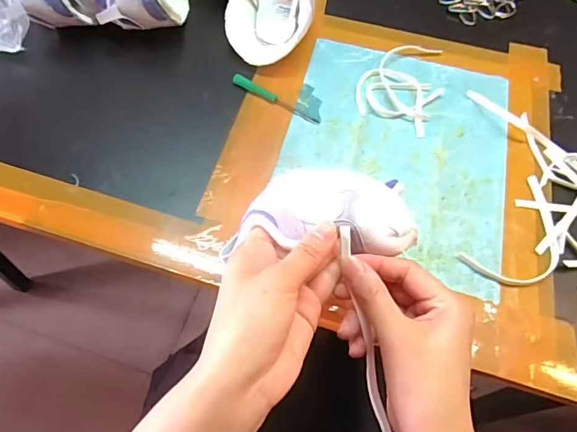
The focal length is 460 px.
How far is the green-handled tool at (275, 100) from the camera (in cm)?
45.3
